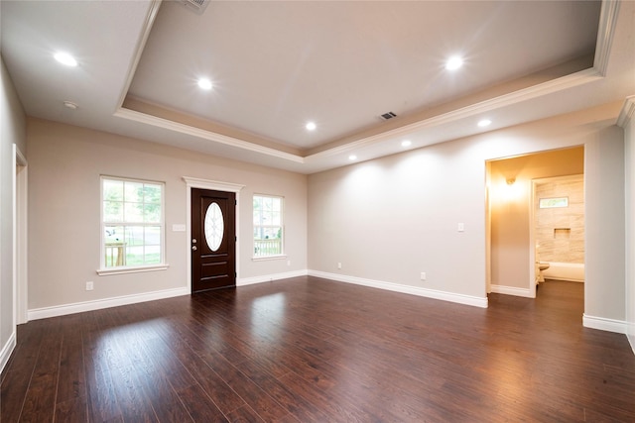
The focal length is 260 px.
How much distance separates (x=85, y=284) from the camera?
13.1ft

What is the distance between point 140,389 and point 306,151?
5.16 meters

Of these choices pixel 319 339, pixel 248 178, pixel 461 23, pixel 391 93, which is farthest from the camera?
pixel 248 178

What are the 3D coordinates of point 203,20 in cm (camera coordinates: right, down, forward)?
(-100, -169, 231)

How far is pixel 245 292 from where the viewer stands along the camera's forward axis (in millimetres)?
5211

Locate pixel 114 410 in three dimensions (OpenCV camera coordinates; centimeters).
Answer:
(-144, 141, 186)

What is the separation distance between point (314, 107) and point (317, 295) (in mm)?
3323

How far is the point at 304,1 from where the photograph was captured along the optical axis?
2127 mm

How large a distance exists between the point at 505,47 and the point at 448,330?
322 cm

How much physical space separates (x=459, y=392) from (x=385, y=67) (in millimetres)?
3239

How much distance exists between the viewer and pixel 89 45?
2.20m

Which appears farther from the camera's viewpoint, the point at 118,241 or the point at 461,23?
the point at 118,241

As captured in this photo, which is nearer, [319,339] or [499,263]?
[319,339]

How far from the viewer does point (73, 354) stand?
2.67 meters

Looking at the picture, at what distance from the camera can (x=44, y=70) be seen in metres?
2.56

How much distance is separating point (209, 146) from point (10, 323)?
3422mm

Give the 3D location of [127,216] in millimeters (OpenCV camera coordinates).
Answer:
(-3265, 85, 4508)

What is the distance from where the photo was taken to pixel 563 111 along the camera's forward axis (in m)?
3.43

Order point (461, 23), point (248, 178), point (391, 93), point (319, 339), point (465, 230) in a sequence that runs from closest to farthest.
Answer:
point (461, 23)
point (319, 339)
point (391, 93)
point (465, 230)
point (248, 178)

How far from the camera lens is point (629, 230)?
2939mm

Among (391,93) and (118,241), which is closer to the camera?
(391,93)

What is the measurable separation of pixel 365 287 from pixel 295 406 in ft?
12.8

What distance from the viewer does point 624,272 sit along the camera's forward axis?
10.3ft
